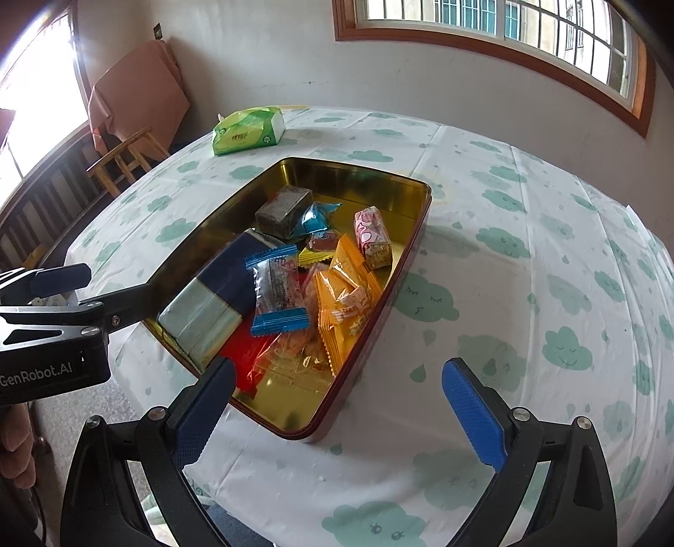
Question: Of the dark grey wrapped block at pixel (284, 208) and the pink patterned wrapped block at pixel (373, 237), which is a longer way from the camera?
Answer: the dark grey wrapped block

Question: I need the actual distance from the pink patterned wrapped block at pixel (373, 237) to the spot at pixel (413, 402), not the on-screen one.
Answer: approximately 12.9 cm

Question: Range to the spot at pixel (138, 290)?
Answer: approximately 10.7 cm

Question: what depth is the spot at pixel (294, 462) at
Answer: approximately 13.9 cm

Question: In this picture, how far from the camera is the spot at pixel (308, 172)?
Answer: approximately 28.1 cm

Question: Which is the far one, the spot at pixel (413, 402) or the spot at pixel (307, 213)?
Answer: the spot at pixel (307, 213)

